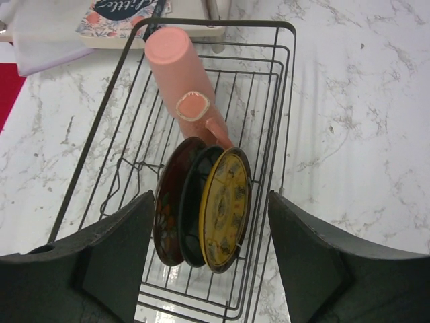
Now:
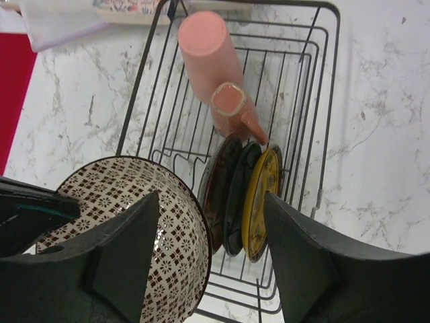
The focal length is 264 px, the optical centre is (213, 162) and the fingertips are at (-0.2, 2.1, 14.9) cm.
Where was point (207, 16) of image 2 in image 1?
[173, 30]
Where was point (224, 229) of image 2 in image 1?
[179, 237]
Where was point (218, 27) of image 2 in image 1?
[181, 39]
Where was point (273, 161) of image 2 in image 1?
[241, 170]
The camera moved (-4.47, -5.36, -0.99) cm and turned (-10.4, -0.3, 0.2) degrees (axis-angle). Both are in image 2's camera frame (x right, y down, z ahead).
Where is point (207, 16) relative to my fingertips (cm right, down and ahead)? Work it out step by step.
Same point in image 1: (173, 30)
Lens distortion: small
Corrected for the turn = (173, 30) rotated by (10.4, 0.3, -0.2) degrees = (169, -36)
Disparity in y = -36 - 16 = -52 px
Pixels from centre = -36 - 162 = -198 px
Depth = (focal length * move down - pixels from centre * move ahead) / disparity = (264 * (-5.36) - (-198) * (-0.99)) / (-52) = (-1415.04 - 196.02) / (-52) = -1611.06 / (-52) = 31.0 cm
Right of the camera = (x - centre x) * depth / focal length = (207 - 213) * 31.0 / 264 = -0.7 cm
Down from the camera = (y - centre y) * depth / focal length = (16 - 162) * 31.0 / 264 = -17.1 cm
Offset = (right, down, depth) - fingertips = (-0.7, -17.1, 31.0) - (-0.2, 2.1, 14.9) = (-0.5, -19.2, 16.1) cm
Would the fingertips close on that exact spot? no
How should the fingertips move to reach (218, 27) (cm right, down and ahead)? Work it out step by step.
Same point in image 1: (181, 39)
Lens distortion: small
Corrected for the turn = (181, 39) rotated by (10.4, 0.3, -0.2) degrees = (178, -25)
Disparity in y = -25 - 27 = -52 px
Pixels from centre = -25 - 162 = -187 px
Depth = (focal length * move down - pixels from centre * move ahead) / disparity = (264 * (-5.36) - (-187) * (-0.99)) / (-52) = (-1415.04 - 185.13) / (-52) = -1600.17 / (-52) = 30.8 cm
Right of the camera = (x - centre x) * depth / focal length = (218 - 213) * 30.8 / 264 = 0.6 cm
Down from the camera = (y - centre y) * depth / focal length = (27 - 162) * 30.8 / 264 = -15.8 cm
Offset = (right, down, depth) - fingertips = (0.6, -15.8, 30.8) - (-0.2, 2.1, 14.9) = (0.8, -17.9, 15.9) cm
Would the fingertips close on that exact spot? no
